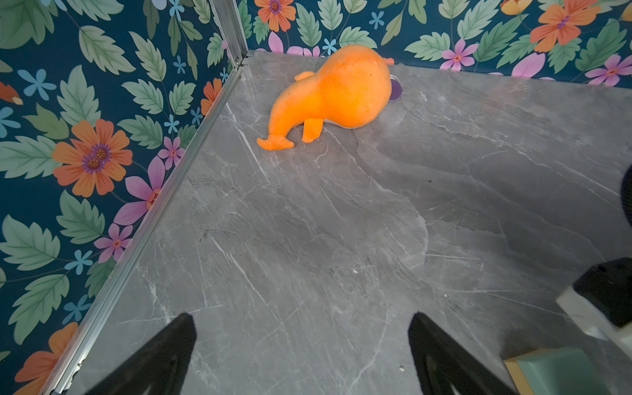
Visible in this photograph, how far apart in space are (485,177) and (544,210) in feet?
0.25

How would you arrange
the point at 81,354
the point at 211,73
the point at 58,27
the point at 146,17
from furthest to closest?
the point at 211,73, the point at 146,17, the point at 81,354, the point at 58,27

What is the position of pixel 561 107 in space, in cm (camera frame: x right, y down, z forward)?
(42.9, -14.3, 37.3)

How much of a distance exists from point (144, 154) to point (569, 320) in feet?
1.99

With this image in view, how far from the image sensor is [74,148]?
0.930 feet

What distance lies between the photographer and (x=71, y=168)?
284mm

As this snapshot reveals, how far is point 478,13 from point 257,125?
16.10 inches

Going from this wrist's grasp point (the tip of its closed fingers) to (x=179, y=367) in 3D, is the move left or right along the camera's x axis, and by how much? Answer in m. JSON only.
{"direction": "left", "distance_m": 0.044}

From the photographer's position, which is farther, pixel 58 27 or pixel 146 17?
pixel 146 17

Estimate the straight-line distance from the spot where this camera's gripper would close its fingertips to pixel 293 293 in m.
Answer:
0.20

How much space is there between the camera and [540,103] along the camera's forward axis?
0.38 metres

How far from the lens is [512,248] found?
11.08 inches

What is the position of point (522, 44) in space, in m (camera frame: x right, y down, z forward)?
(0.370, -0.245, 0.378)

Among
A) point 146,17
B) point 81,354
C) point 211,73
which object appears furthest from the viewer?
point 211,73

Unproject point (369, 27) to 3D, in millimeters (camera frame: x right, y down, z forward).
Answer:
(123, -309, 427)

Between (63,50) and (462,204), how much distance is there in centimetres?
53.3

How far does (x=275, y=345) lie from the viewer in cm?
25.7

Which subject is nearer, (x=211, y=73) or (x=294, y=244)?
(x=294, y=244)

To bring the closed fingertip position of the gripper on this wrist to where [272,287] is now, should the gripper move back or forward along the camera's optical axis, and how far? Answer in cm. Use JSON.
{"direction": "forward", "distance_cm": 19.0}

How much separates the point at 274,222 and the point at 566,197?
0.41m

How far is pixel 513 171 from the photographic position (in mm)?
327

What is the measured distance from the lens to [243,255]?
30.6 cm

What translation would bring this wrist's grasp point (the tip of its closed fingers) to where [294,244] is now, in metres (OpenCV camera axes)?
(-0.015, 0.010, 0.212)

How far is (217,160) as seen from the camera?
382 millimetres

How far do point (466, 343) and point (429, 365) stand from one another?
0.22 meters

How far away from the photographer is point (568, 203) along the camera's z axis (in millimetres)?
301

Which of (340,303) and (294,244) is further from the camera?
(294,244)
